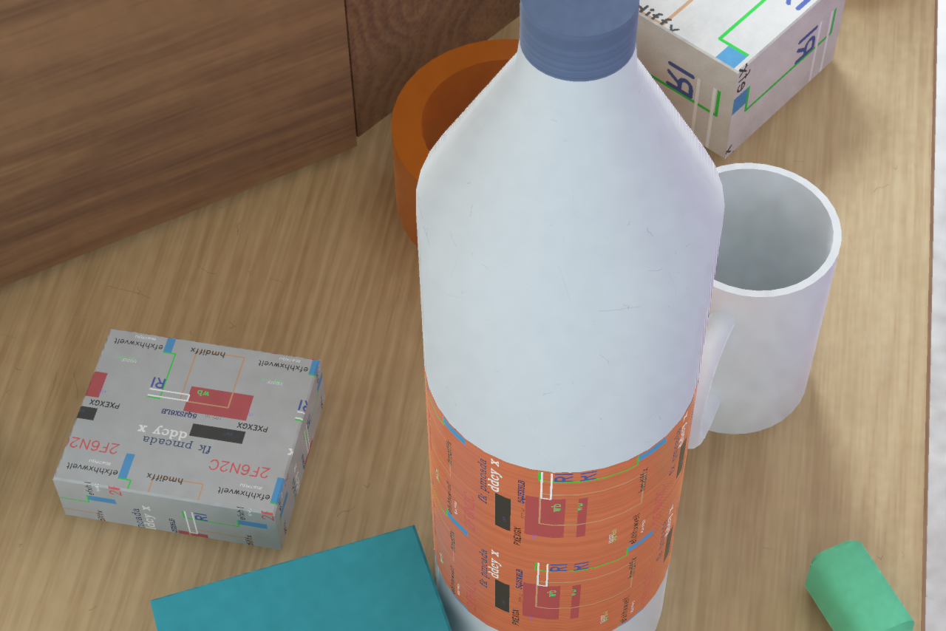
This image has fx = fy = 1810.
Prompt: I want to know how far the bottle located at <563, 329> is from the camera. Report lengths in centimetres. Answer in JSON.
Response: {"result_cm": 49.4}

Prompt: Tell me how far into the scene the box located at <192, 439> sits, measured from the camera. Report lengths in centimetres. Answer in JSON.
Response: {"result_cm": 71.2}

Prompt: Guess how far the surface at <20, 595> is from the lens. Report lengths in centimetres. Answer in JSON.
Response: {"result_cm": 70.4}

